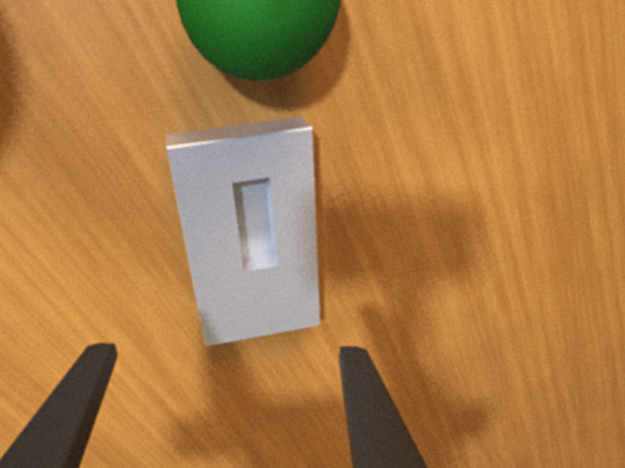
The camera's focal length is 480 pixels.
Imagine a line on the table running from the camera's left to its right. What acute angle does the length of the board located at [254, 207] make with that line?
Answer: 87 deg
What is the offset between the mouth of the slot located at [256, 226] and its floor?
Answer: 9 mm
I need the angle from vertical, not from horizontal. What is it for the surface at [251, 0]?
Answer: 78 deg
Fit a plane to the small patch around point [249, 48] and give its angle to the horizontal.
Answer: 37 deg
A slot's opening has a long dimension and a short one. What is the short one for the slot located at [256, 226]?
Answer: 12 mm
